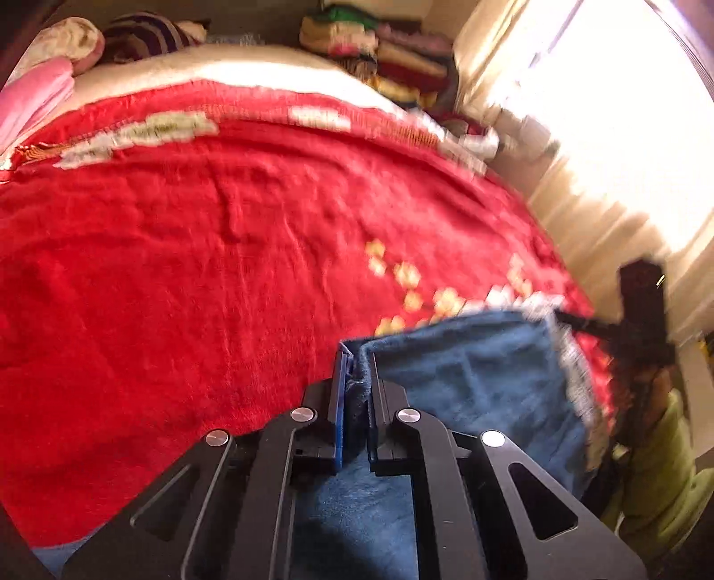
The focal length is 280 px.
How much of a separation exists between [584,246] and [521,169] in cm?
56.8

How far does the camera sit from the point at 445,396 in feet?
0.458

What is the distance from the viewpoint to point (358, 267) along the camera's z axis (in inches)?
7.56

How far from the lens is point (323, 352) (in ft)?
0.476

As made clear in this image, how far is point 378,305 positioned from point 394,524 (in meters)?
0.132

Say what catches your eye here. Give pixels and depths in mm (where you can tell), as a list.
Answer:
- red bedspread (201, 268): 143 mm
- pants (464, 379): 149 mm
- bright window (603, 89)

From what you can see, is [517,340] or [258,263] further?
[517,340]

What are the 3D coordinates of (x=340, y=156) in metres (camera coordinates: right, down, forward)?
(-0.016, -0.154, 0.279)

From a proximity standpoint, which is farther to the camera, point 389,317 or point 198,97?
point 198,97

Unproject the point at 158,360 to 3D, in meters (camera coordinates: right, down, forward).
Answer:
(-0.096, 0.032, 0.106)

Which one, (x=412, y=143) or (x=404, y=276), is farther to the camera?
(x=412, y=143)

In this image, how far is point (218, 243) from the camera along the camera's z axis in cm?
15.6

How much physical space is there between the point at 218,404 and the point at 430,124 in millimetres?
1598

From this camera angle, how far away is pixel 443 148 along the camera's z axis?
42.1 centimetres

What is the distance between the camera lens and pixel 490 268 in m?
0.255

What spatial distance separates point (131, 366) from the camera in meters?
0.097

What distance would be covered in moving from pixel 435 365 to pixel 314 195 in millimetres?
164

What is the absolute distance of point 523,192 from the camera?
1307 mm
